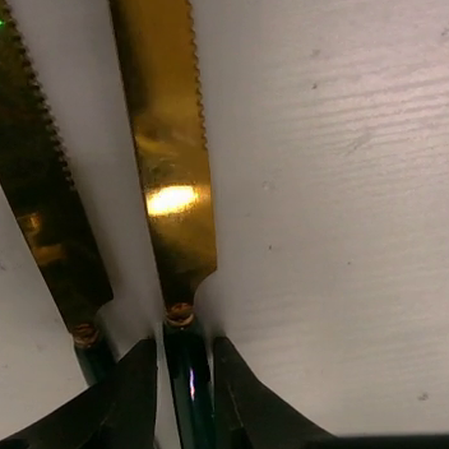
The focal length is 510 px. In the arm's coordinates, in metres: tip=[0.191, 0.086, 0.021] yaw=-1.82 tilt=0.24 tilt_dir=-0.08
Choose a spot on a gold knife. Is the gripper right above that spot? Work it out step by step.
Gold knife: pixel (151, 5)
Where the gripper would land: (185, 348)
Offset right in the image: about -0.003 m
Offset up in the image: about 0.090 m
Image right, in the arm's axes = (cos(yaw), sin(yaw)) = (cos(-1.82), sin(-1.82)) = (-0.247, -0.969)
Image up, in the arm's axes = (-sin(yaw), cos(yaw)) = (0.969, -0.247)
Move = offset right * image right + offset up * image up = -0.003 * (-0.247, -0.969) + 0.090 * (0.969, -0.247) = (0.088, -0.019) m
New position = tip + move = (0.191, 0.086) + (0.088, -0.019) = (0.279, 0.067) m
Length of the move = sqrt(0.088^2 + (-0.019)^2) = 0.090 m
Lined up (within 0.02 m)? 0.090 >= 0.02, so no
